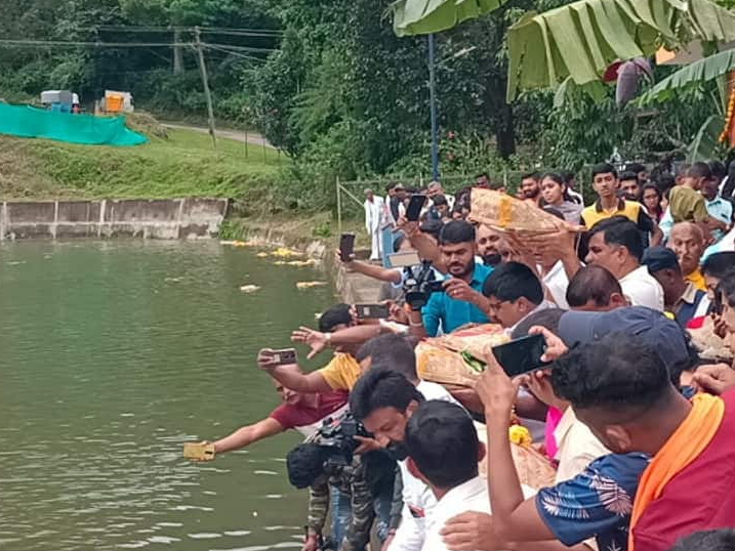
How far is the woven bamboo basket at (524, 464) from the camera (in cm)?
391.0
